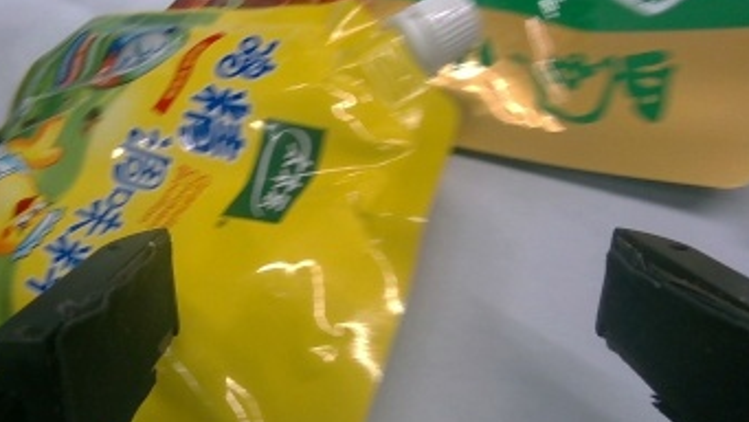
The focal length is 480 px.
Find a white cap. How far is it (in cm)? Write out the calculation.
Pixel: (438, 27)
Edges: (424, 0), (458, 57)
Size in pixels = √((458 - 424)² + (57 - 0)²) = 66 px
Real size ≈ 2.1 cm
Distance from the camera = focal length · real size / size in pixels = 480 · 2.1 / 66 = 15.3 cm
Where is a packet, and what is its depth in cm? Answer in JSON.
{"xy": [244, 128], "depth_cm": 14.3}
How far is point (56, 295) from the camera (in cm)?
6.8
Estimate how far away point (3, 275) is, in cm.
14.1
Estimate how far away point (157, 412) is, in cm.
10.6
